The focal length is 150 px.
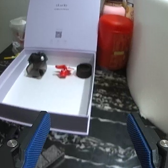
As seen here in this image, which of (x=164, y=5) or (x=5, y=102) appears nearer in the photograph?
(x=164, y=5)

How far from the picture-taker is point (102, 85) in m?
0.392

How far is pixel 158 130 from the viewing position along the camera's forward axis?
11.03 inches

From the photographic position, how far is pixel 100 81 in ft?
1.326

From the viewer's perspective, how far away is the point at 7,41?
0.705 metres

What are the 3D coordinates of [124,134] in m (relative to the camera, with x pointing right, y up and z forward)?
(0.080, -0.103, 0.278)

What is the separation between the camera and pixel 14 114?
10.65 inches

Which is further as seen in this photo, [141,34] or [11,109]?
[141,34]

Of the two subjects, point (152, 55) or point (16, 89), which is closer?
point (152, 55)

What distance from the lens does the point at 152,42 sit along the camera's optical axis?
0.255 metres

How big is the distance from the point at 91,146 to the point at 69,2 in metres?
0.380

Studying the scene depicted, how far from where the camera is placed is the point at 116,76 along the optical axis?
1.387 feet

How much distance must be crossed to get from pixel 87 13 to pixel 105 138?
1.065 feet

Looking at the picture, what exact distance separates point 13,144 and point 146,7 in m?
0.309

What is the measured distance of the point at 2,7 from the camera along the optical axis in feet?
1.923

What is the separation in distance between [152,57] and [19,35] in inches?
15.75

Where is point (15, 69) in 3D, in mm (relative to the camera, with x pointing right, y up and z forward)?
(-192, 39, 378)

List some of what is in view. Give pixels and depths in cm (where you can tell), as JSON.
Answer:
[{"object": "red canister", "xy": [114, 43], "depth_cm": 37.7}, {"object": "small red clip", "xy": [63, 71], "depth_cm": 39.6}, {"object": "black ring", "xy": [84, 70]}, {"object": "open lilac box", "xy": [60, 117], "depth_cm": 25.3}]
